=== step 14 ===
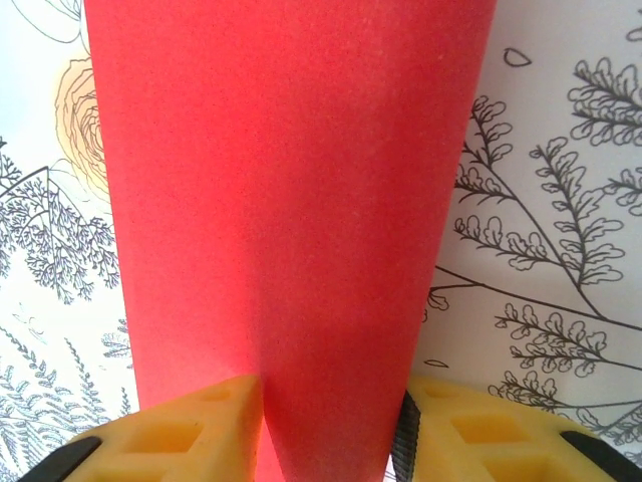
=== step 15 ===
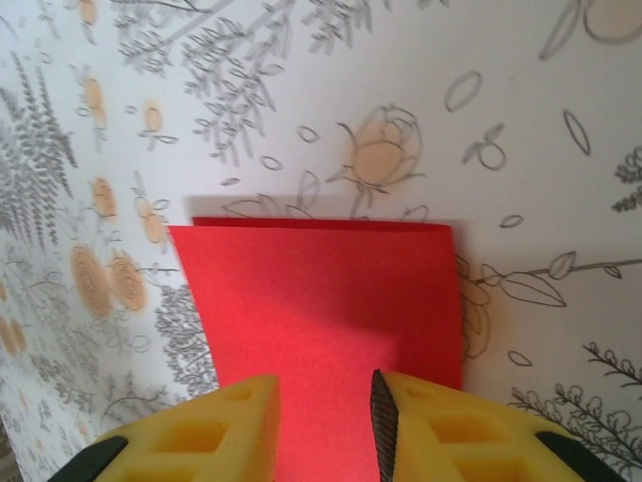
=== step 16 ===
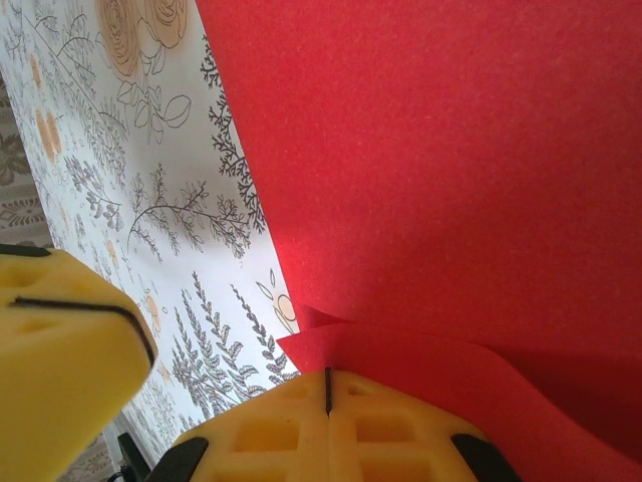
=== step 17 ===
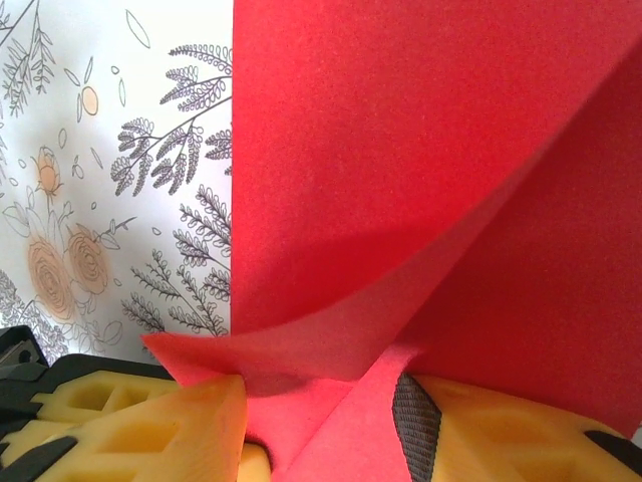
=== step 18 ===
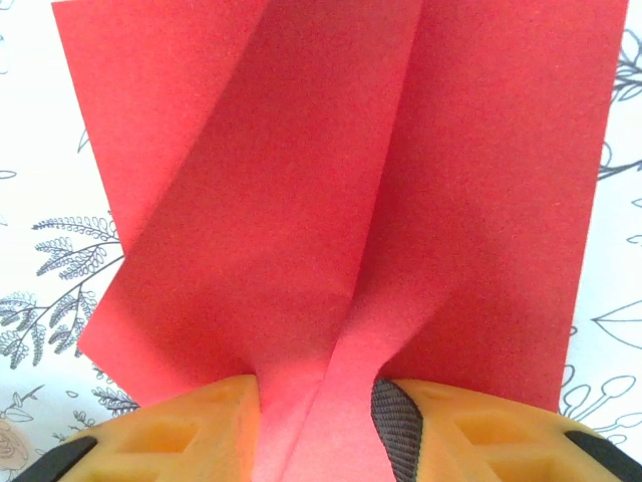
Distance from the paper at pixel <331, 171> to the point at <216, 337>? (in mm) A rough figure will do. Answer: 48 millimeters
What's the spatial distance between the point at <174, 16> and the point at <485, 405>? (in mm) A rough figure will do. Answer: 91 millimeters
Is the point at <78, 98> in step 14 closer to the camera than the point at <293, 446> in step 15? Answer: Yes
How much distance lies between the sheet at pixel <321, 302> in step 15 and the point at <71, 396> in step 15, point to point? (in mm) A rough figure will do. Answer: 258 millimeters
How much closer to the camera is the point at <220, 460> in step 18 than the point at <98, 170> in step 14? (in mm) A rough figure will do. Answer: 47 millimeters
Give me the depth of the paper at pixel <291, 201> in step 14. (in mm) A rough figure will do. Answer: 74 millimeters
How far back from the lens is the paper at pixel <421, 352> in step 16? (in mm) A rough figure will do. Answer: 70 millimeters
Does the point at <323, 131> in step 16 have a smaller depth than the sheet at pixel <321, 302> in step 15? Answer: Yes
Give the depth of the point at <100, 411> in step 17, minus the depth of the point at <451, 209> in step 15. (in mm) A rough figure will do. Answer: 27 millimeters
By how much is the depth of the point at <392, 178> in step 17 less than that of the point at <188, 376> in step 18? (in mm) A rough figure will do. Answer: 22 millimeters
